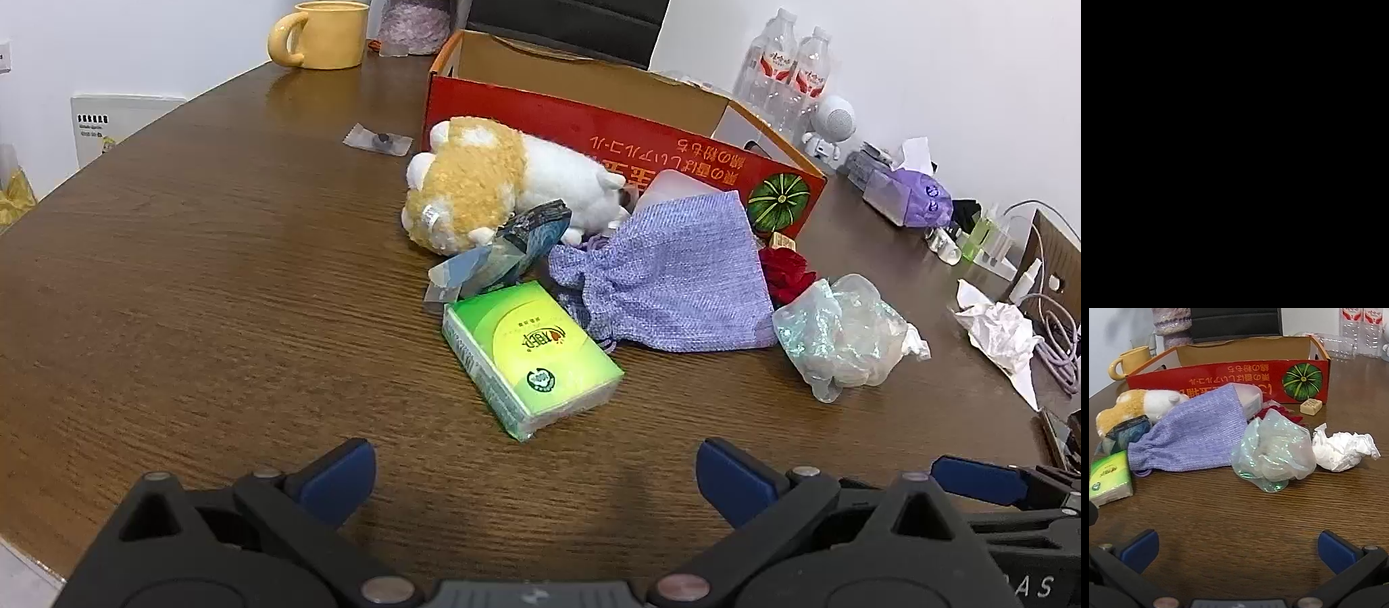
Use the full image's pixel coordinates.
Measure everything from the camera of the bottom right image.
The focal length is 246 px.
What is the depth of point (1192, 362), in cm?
55.1
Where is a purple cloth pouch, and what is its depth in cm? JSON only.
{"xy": [1193, 438], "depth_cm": 27.1}
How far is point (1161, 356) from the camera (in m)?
0.468
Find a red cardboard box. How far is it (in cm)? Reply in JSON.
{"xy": [1206, 381], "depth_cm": 35.2}
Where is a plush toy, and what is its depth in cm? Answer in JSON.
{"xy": [1130, 408], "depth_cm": 30.5}
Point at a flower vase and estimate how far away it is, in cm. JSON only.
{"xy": [1170, 316], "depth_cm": 60.7}
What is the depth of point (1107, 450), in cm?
26.4
